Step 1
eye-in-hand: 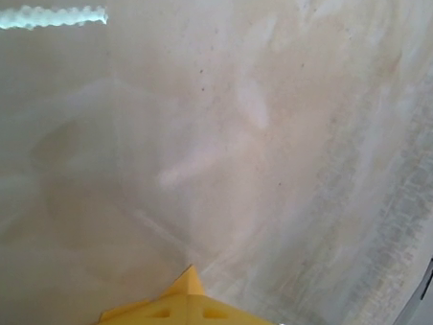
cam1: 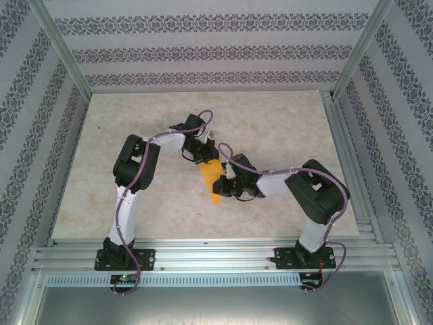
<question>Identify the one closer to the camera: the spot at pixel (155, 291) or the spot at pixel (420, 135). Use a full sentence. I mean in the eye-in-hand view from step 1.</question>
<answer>The spot at pixel (155, 291) and the spot at pixel (420, 135) differ in depth, and the closer of them is the spot at pixel (155, 291).</answer>
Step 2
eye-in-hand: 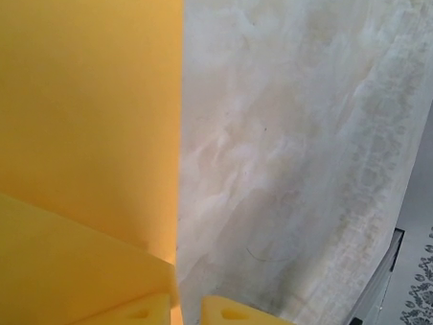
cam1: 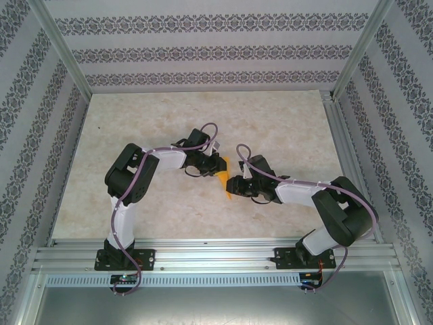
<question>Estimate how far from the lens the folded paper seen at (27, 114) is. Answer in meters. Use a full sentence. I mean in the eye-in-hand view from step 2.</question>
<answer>Seen from the camera, the folded paper seen at (27, 114) lies at a depth of 0.053 m.</answer>
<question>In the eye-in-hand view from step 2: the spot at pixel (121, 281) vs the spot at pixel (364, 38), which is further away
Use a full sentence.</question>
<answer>Seen from the camera, of the spot at pixel (121, 281) and the spot at pixel (364, 38) the further one is the spot at pixel (364, 38).</answer>
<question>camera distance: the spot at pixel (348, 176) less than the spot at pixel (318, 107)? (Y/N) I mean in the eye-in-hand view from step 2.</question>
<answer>N.</answer>
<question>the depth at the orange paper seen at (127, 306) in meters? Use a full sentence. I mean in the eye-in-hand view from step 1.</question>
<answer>Seen from the camera, the orange paper seen at (127, 306) lies at a depth of 0.078 m.</answer>
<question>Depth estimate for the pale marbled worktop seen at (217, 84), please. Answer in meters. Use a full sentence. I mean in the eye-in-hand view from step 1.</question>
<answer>In camera coordinates, the pale marbled worktop seen at (217, 84) has a depth of 0.075 m.</answer>
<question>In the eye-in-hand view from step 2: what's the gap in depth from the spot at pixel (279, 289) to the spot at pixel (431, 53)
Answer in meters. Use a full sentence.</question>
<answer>The extra depth of the spot at pixel (431, 53) over the spot at pixel (279, 289) is 0.167 m.</answer>
